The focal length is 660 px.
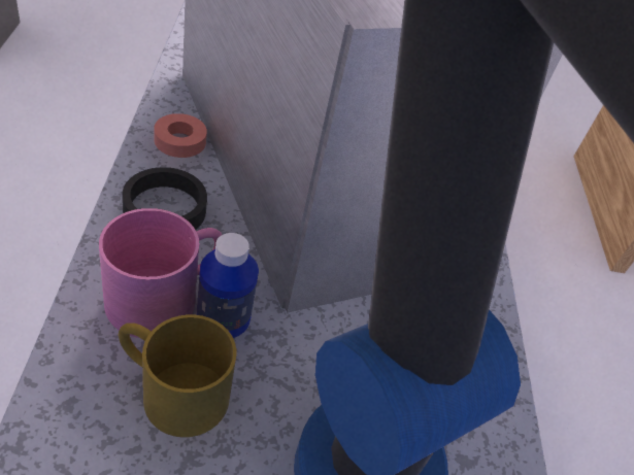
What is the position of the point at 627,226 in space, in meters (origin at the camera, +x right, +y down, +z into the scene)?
(0.864, -0.032, 1.808)

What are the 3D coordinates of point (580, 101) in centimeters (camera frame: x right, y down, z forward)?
(100.6, -52.0, 248.7)

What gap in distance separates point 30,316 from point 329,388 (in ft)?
3.748

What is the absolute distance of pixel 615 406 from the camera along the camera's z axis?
1.544 m

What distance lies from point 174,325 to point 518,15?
407mm

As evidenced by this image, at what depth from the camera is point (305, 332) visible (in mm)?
699

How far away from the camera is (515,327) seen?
0.753m

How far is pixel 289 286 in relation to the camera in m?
0.690

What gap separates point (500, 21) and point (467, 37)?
0.054 ft

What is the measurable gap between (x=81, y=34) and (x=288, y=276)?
181.5 centimetres

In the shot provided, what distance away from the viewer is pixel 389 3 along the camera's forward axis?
20.03 inches

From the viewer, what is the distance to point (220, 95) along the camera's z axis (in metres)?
0.804

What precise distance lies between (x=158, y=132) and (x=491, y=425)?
0.527 metres

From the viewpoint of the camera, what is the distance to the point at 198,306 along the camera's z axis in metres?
0.665

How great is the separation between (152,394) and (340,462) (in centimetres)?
16.8

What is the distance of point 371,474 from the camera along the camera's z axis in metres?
0.467

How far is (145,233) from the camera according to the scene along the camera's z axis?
26.60 inches

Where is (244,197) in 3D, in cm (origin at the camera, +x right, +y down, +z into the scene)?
(-8.3, -4.7, 77.6)
